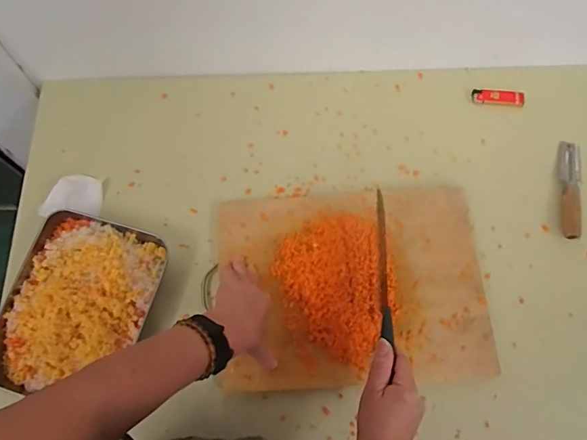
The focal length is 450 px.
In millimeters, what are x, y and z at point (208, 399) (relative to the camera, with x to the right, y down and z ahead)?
(-114, 239, 595)

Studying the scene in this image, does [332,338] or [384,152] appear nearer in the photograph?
[332,338]

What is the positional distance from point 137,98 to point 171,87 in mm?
61

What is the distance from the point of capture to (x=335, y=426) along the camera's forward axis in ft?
1.961

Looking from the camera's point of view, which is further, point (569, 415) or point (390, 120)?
point (390, 120)

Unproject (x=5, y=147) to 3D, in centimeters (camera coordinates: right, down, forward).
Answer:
(-59.9, -15.0, 90.9)

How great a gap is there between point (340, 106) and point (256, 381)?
447 millimetres

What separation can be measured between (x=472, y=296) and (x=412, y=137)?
0.266 metres

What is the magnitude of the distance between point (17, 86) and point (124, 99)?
0.934 ft

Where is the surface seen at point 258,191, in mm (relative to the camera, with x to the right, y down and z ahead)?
(-54, -45, 699)

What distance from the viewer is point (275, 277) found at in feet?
2.089

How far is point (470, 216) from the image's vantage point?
2.287ft

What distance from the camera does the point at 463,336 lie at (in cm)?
61.9

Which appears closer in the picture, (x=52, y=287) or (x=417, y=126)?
(x=52, y=287)

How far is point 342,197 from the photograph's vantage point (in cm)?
68.9

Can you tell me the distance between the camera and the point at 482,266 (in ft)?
2.201

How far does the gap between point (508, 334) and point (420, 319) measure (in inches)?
5.02

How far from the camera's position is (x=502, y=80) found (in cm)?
75.7

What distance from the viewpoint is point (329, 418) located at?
1.965ft

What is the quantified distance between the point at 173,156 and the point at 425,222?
400 mm

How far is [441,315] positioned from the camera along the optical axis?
629 millimetres
